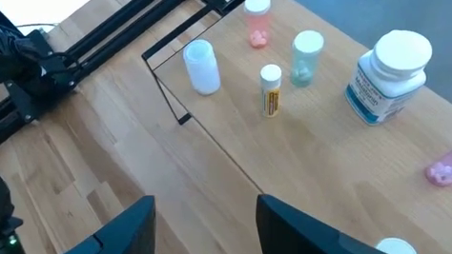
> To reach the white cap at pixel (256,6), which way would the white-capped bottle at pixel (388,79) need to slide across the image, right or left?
Left
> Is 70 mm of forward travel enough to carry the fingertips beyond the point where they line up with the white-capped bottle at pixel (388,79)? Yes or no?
No
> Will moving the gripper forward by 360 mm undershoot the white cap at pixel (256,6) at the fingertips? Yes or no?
No
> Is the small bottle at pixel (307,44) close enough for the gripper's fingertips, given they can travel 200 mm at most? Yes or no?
No
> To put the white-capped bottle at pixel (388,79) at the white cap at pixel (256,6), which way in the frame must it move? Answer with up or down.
Up
